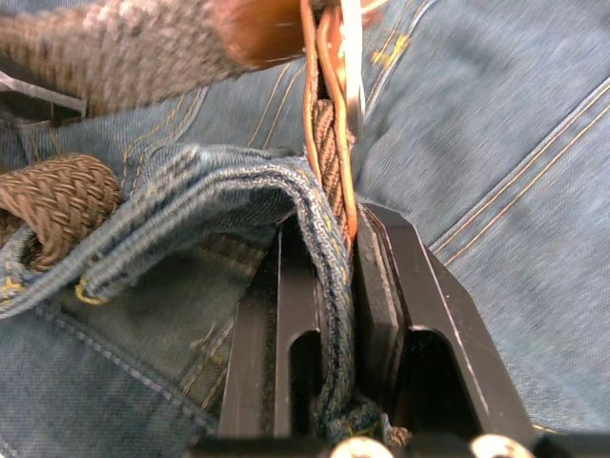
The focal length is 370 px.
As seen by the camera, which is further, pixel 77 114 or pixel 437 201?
pixel 437 201

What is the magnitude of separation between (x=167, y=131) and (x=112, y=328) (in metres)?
0.091

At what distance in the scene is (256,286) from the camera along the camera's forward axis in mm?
65

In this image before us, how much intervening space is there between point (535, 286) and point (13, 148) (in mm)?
221

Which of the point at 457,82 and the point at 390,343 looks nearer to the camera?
the point at 390,343

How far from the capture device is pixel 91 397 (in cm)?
11.2

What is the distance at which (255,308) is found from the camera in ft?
0.203

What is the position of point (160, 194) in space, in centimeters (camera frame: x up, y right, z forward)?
(0.6, -2.7, 7.2)

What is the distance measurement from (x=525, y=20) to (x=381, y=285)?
0.650 feet

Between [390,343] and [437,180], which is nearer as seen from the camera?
[390,343]

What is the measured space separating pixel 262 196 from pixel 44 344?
0.100m

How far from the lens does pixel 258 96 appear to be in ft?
0.574

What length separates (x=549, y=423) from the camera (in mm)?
123

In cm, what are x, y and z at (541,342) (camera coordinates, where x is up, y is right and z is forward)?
(-4.2, 8.7, 13.5)

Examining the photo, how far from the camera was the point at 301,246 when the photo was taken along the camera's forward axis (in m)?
0.068

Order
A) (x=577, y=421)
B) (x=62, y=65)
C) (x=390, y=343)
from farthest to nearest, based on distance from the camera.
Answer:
(x=577, y=421) > (x=62, y=65) > (x=390, y=343)

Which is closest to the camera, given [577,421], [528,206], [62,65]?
[62,65]

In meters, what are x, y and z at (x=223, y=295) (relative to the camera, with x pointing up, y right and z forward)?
(-0.021, -0.024, 0.116)

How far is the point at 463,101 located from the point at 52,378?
195 millimetres

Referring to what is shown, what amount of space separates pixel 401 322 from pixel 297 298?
0.017 meters

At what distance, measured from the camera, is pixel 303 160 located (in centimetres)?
7.3

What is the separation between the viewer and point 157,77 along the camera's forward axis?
4.12 inches

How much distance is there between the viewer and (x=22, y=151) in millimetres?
159
